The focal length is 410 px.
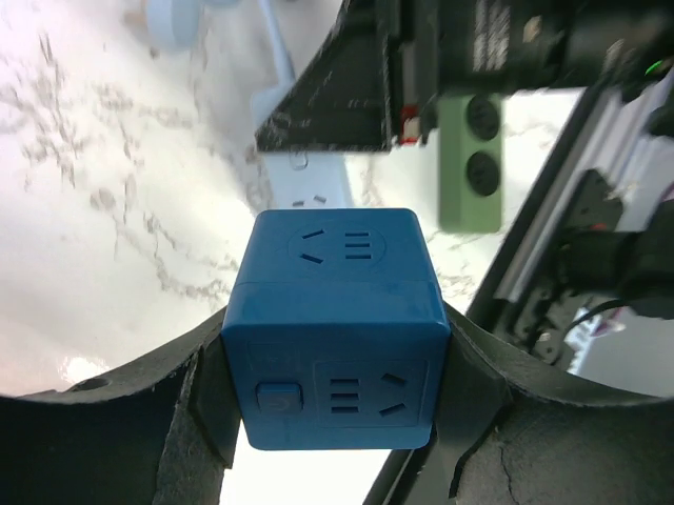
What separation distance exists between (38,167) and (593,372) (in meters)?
0.524

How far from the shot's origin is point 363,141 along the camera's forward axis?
21.4 cm

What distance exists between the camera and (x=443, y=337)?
10.5 centimetres

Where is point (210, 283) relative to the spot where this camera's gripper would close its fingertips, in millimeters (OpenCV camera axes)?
(-87, 1, 125)

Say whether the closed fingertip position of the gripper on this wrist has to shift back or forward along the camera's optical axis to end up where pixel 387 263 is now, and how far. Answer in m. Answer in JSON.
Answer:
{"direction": "back", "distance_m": 0.025}

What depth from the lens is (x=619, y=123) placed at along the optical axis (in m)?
0.450

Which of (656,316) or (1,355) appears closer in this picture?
(1,355)

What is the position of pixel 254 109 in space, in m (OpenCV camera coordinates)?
(-0.051, -0.083, 0.236)

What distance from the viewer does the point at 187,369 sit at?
0.083 meters

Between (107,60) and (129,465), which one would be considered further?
(107,60)

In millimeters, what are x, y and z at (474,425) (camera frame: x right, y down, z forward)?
(29, 38, 90)

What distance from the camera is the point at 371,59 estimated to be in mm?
199

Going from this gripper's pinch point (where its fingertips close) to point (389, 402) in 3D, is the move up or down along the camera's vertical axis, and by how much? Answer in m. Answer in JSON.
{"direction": "down", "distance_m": 0.023}

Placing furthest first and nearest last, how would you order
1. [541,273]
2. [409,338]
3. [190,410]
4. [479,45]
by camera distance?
[541,273] → [479,45] → [409,338] → [190,410]

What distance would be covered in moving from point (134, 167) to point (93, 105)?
41mm

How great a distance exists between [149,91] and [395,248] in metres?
0.210

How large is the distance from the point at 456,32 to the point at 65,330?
266 millimetres

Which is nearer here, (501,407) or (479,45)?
(501,407)

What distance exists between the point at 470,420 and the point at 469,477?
0.014 metres

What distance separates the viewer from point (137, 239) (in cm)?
25.5

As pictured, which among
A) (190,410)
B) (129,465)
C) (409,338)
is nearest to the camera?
(129,465)

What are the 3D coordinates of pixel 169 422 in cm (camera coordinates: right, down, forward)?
(-3.1, 3.0, 7.3)

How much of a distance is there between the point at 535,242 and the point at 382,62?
28.4cm

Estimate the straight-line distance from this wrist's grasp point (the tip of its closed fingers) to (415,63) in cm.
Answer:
11.9

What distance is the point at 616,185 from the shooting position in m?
0.450

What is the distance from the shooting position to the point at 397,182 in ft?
1.093

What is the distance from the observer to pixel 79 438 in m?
0.050
